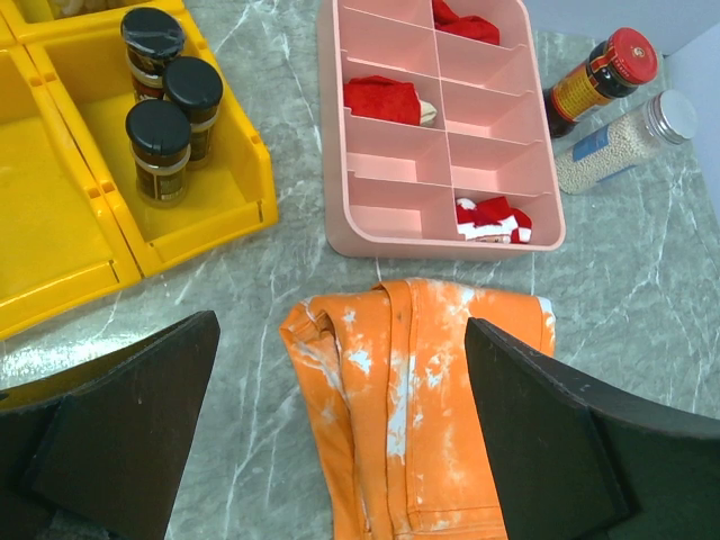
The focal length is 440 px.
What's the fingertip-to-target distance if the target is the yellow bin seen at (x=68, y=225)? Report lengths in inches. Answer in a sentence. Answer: It measures 12 inches.
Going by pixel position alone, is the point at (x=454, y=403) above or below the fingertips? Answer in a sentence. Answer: In the picture, the point at (x=454, y=403) is below the fingertips.
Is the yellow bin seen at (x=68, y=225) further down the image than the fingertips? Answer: No.
